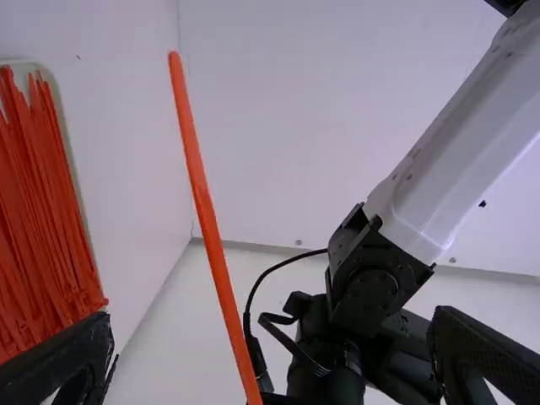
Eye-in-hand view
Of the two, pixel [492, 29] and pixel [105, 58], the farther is pixel [492, 29].
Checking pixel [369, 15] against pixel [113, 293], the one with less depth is pixel [113, 293].
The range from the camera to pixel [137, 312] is 64.7cm.
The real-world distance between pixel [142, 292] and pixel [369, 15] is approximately 70.9cm.
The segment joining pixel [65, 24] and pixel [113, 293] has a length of 39.3cm.
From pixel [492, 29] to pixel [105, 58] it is 69.6cm.
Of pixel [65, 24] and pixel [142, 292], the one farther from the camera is pixel [142, 292].
